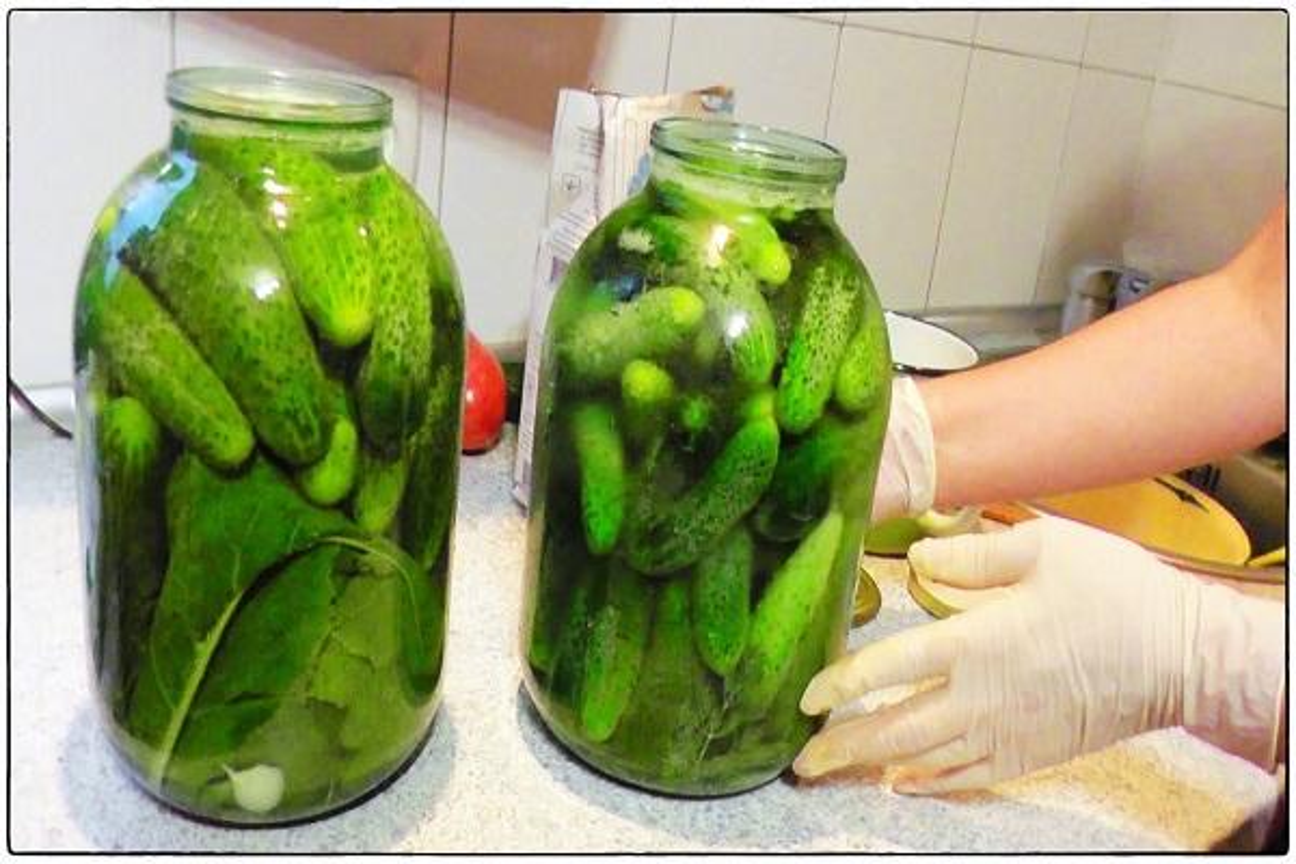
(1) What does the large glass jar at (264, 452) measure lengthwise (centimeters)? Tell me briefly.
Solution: I'd put the large glass jar at (264, 452) at 24.1cm.
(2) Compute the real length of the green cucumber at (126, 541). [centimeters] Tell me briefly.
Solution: 10.2cm.
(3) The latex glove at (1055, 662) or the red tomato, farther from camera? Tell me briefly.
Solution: It would be the red tomato.
